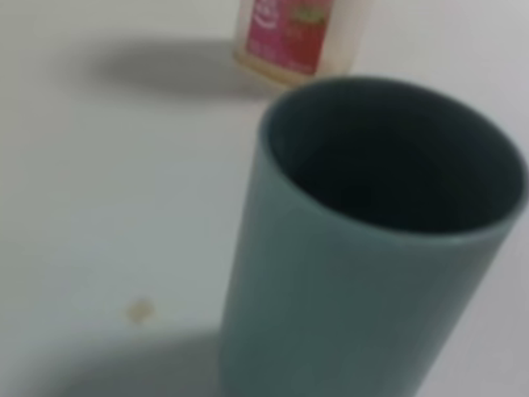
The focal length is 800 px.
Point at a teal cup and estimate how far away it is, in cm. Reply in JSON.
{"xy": [387, 191], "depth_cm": 28.9}
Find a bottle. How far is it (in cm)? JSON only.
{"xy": [303, 13], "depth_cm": 43.7}
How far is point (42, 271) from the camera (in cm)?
35.7
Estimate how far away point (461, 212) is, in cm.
27.1
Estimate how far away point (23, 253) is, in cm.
36.5
